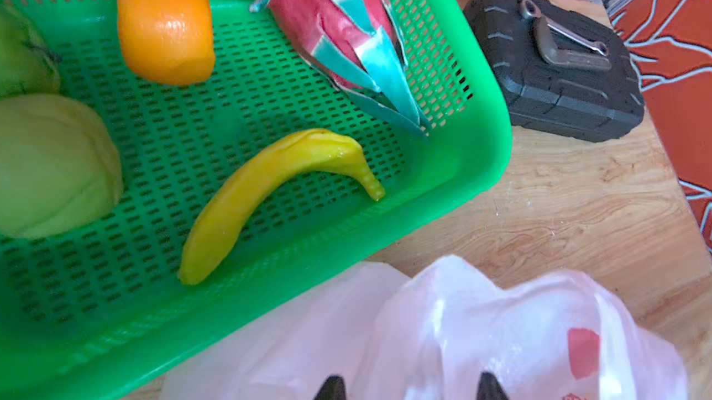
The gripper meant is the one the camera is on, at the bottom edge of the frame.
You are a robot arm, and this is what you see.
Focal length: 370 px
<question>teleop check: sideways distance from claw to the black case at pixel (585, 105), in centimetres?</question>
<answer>Right by 20.4 centimetres.</answer>
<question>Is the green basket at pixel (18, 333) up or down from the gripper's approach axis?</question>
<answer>Down.</answer>
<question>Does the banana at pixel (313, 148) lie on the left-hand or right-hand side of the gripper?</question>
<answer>Left.</answer>
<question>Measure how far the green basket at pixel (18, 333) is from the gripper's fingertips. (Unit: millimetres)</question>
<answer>Approximately 244 millimetres.</answer>
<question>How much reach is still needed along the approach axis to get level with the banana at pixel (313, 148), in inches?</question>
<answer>Approximately 7.9 inches.</answer>
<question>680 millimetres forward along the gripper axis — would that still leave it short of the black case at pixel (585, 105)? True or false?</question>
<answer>False.</answer>
